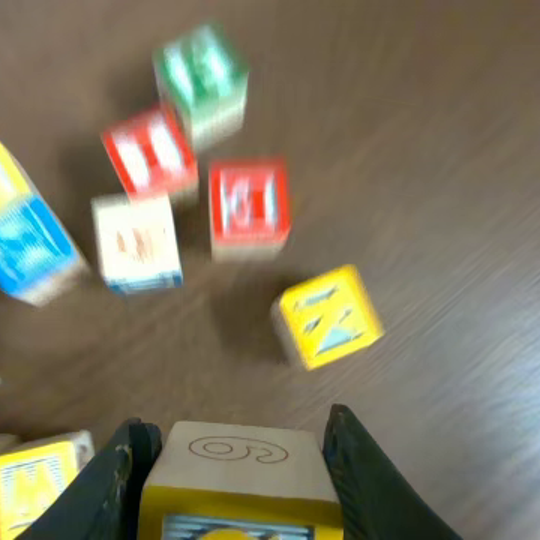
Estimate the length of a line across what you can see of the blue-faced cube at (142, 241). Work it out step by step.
Physical size ~ 3.0 cm
Opposite edges: (97, 247), (174, 237)
Size in the image = sqrt((174 - 97)**2 + (247 - 237)**2) = 78 px
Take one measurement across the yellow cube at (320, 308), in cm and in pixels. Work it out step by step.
Physical size ~ 3.1 cm
Opposite edges: (309, 281), (341, 355)
Size in the image = sqrt((341 - 309)**2 + (355 - 281)**2) = 81 px
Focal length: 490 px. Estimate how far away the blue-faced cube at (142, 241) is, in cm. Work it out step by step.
Distance = focal length * physical size / size in the image = 490 * 3.0 / 78 = 18.8 cm
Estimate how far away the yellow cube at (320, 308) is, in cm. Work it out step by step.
Distance = focal length * physical size / size in the image = 490 * 3.1 / 81 = 18.8 cm
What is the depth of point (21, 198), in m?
0.194
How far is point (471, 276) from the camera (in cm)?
22.7
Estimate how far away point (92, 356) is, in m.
0.214
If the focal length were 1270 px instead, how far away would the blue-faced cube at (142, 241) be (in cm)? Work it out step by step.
Distance = focal length * physical size / size in the image = 1270 * 3.0 / 78 = 48.8 cm
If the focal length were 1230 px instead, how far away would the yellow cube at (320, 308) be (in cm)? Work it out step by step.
Distance = focal length * physical size / size in the image = 1230 * 3.1 / 81 = 47.1 cm
